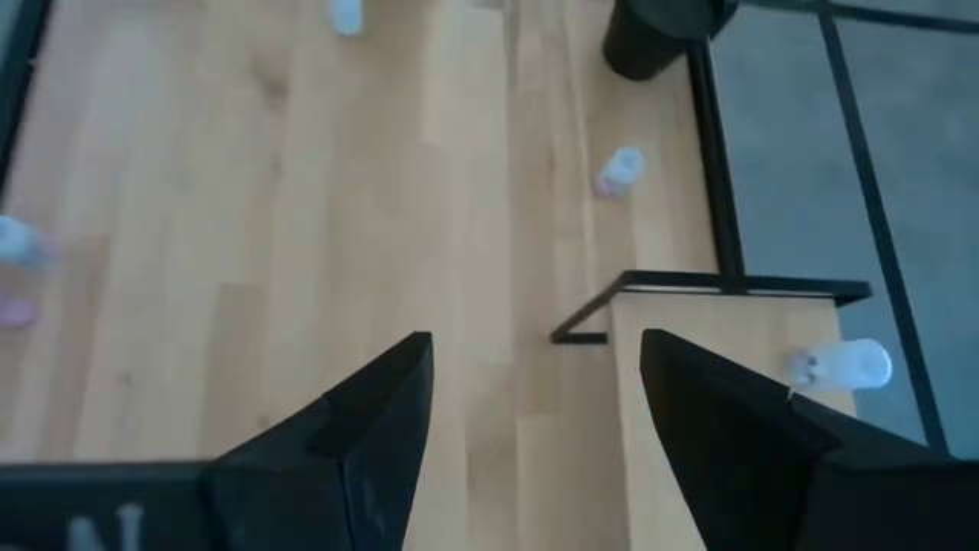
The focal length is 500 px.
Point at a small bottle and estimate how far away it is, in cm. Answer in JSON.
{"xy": [623, 169], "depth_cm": 50.7}
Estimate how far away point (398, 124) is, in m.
0.538
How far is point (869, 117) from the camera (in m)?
1.819
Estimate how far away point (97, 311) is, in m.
0.435
